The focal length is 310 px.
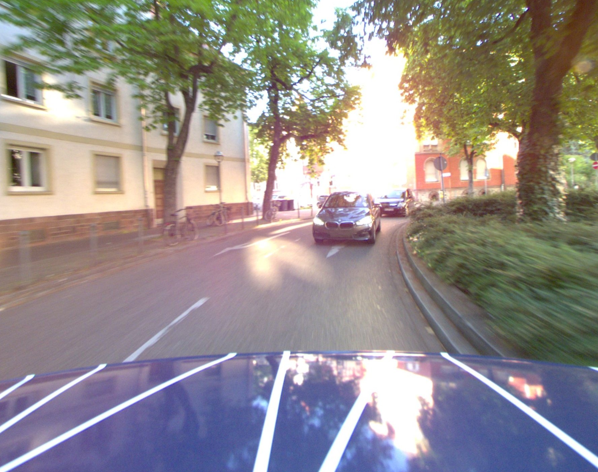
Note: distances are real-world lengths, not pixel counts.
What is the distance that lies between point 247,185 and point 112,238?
1005 cm

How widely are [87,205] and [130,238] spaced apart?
6.72ft

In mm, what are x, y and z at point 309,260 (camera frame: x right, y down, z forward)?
(250, 575, 7811)

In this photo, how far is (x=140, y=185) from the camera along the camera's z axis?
46.3 ft

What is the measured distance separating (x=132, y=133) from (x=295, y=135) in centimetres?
1087

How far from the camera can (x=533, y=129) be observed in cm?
639

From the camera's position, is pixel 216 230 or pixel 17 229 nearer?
pixel 17 229

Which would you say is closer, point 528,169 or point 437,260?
point 437,260

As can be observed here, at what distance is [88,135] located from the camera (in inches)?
457

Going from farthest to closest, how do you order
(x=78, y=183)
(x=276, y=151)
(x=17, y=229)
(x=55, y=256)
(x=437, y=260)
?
(x=276, y=151), (x=78, y=183), (x=17, y=229), (x=55, y=256), (x=437, y=260)

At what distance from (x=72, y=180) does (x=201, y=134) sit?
7875 mm

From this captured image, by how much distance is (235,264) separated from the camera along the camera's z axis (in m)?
7.63

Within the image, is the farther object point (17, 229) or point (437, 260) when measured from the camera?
point (17, 229)

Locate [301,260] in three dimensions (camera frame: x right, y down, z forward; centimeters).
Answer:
(5, 58, 780)

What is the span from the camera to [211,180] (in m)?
18.6

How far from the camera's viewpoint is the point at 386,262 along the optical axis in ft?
24.2

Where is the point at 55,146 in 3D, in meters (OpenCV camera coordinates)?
(-8.86, -3.25, 10.51)

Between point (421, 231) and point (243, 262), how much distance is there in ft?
15.0

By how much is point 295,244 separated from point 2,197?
30.4 ft

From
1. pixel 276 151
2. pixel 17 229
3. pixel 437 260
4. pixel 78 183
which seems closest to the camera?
pixel 437 260

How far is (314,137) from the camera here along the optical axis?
62.3 feet

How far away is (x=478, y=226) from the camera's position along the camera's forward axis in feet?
25.8

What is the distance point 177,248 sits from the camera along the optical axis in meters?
9.71
